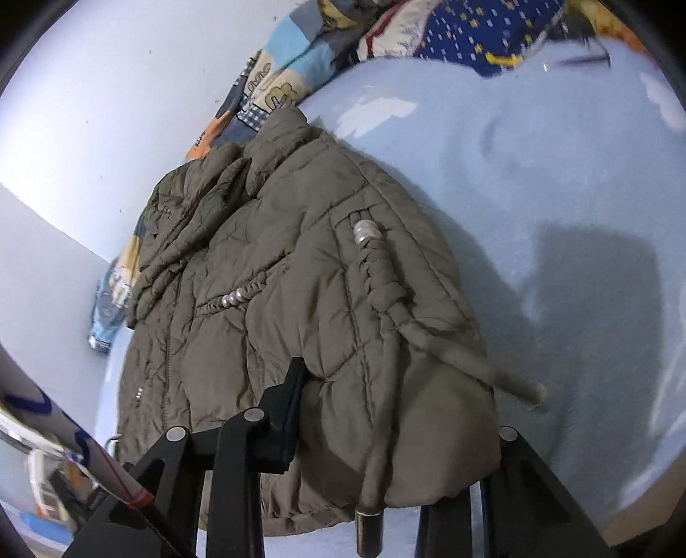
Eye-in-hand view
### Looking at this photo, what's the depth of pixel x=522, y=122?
13.6 cm

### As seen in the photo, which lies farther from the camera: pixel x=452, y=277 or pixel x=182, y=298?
pixel x=182, y=298

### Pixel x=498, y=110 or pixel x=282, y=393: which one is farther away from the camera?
pixel x=498, y=110

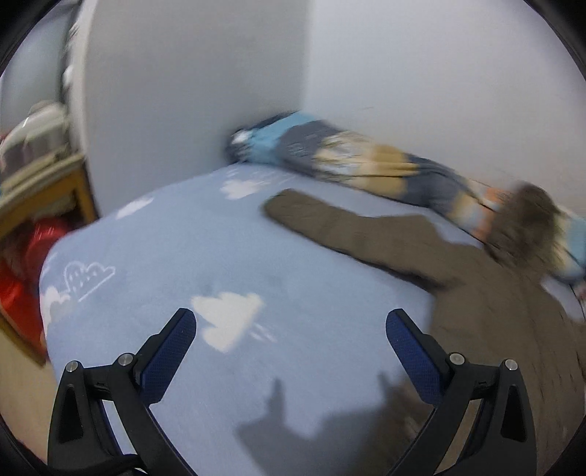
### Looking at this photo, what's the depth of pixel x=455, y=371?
5.2 cm

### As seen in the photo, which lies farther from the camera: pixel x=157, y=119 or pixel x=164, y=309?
pixel x=157, y=119

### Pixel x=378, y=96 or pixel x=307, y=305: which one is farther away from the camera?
pixel x=378, y=96

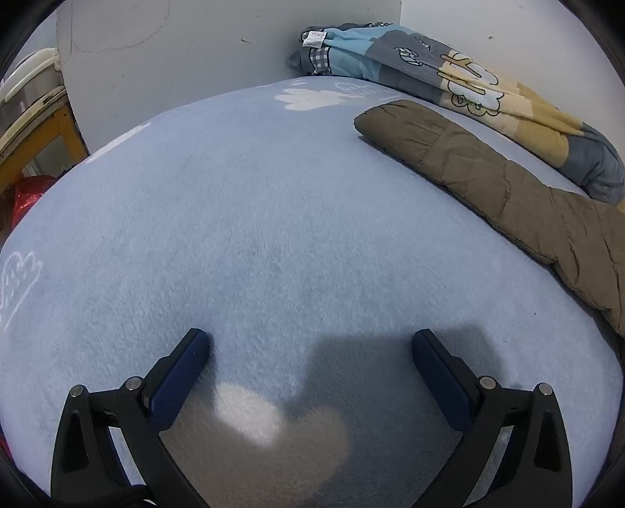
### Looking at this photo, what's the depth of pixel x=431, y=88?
31.1 cm

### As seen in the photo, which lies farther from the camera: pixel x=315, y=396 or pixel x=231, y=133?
pixel x=231, y=133

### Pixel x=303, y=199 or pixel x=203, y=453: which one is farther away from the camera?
pixel x=303, y=199

